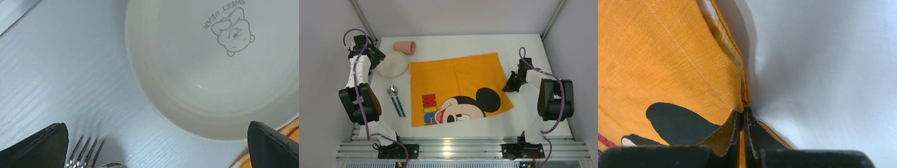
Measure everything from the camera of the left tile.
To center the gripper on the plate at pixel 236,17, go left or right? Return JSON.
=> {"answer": "right"}
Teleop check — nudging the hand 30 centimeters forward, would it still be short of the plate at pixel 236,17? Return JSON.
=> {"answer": false}
